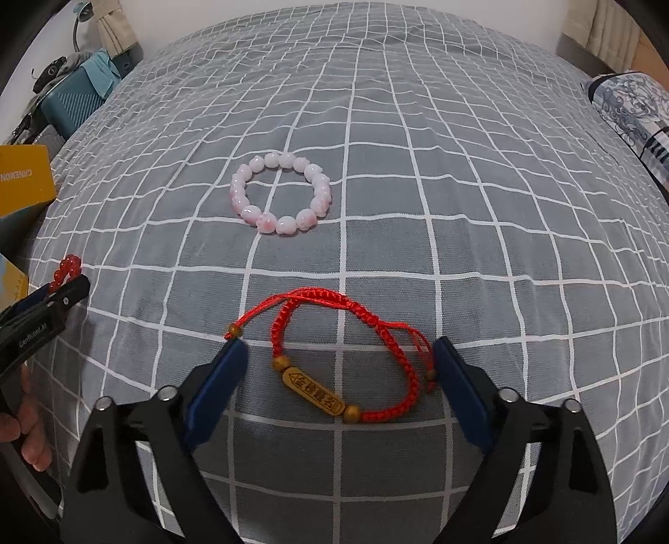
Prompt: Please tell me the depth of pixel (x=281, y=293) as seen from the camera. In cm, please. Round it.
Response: 12

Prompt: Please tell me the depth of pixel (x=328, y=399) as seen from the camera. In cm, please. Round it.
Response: 10

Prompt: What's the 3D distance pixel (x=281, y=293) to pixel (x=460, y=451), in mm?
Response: 115

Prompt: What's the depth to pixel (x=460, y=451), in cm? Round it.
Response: 9

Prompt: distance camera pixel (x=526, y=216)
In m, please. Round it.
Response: 0.15

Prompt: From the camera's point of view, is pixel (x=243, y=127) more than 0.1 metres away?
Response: yes

